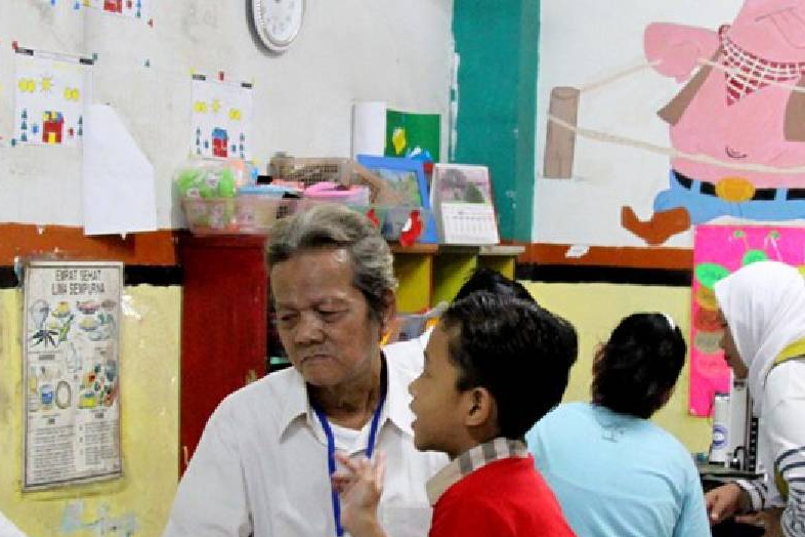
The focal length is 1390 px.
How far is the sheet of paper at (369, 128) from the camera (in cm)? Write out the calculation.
Opposite edges: (370, 101), (369, 155)
Real span: about 21.3 cm
Span in pixels = sqrt((370 - 369)^2 + (155 - 101)^2) = 54 px
Distance from the camera = focal length * real span / span in pixels = 1390 * 21.3 / 54 = 548.3 cm
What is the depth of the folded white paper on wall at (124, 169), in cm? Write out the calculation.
Opposite edges: (108, 105), (108, 235)
Real span: about 39.2 cm
Span in pixels = 235 - 105 = 130 px
Distance from the camera = focal length * real span / span in pixels = 1390 * 39.2 / 130 = 419.1 cm
